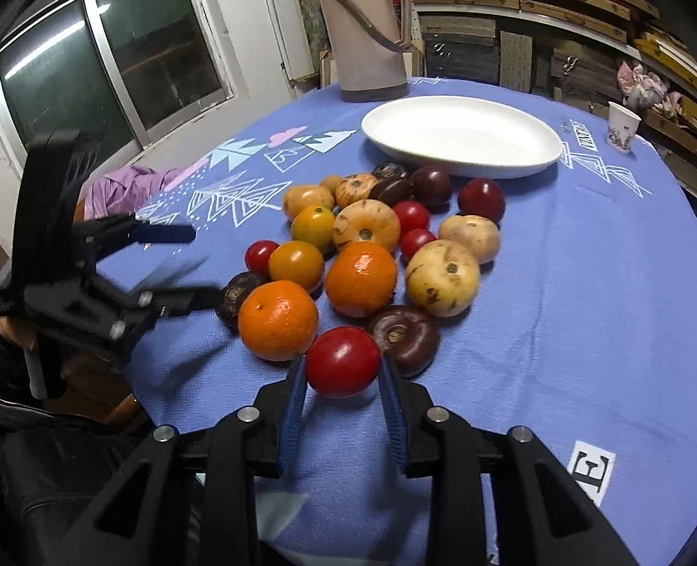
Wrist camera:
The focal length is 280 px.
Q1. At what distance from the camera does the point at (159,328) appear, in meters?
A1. Close to 0.203 m.

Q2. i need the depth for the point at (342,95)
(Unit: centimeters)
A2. Roughly 55.8 cm.

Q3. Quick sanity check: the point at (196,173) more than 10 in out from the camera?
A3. yep

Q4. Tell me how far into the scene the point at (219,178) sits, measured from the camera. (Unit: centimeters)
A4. 38.0 cm or so.

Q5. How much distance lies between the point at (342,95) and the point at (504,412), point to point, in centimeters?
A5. My estimate is 67.6 cm.

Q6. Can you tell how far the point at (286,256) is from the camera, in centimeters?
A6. 18.1 cm or so.

